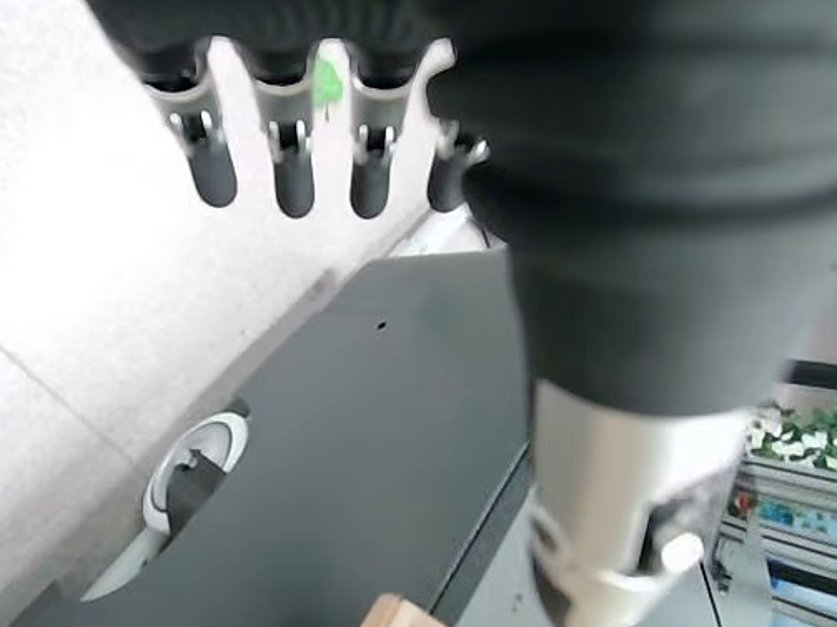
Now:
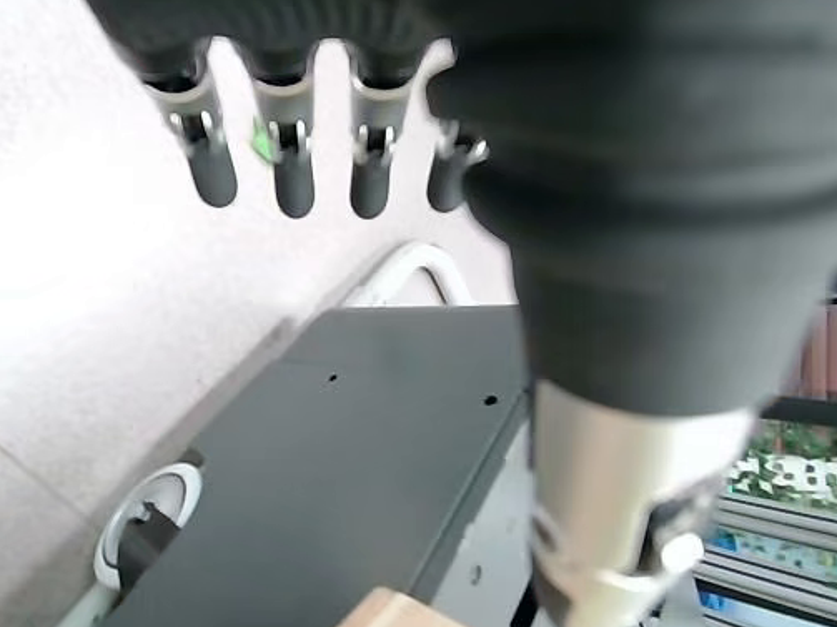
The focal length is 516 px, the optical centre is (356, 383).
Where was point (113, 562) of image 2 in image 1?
[162, 507]
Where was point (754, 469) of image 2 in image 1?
[821, 445]
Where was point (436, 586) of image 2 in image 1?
[501, 528]
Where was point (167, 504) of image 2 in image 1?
[214, 451]
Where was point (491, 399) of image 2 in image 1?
hidden
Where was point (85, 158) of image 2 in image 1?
[129, 97]
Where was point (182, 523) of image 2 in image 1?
[228, 469]
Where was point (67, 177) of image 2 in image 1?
[111, 116]
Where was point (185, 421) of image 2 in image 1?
[229, 372]
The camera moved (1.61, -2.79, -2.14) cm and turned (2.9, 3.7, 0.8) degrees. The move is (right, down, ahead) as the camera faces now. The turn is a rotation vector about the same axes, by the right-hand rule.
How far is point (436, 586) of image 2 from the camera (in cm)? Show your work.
Same point in image 1: (501, 528)
Lens distortion: small
Corrected for the turn = (501, 528) rotated by (-2.9, -3.7, -0.8) degrees = (470, 552)
Disparity in x = 470 - 436 = 34 px
Pixels from centre = 470 - 356 = 114 px
Depth = (focal length * move right - pixels from centre * move ahead) / disparity = (516 * 1.61 - 114 * (-2.14)) / 34 = (830.76 - (-243.96)) / 34 = 1074.72 / 34 = 31.6 cm
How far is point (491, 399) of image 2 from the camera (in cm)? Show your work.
Same point in image 1: hidden, so can't triangulate
Depth ≈ 43.0 cm
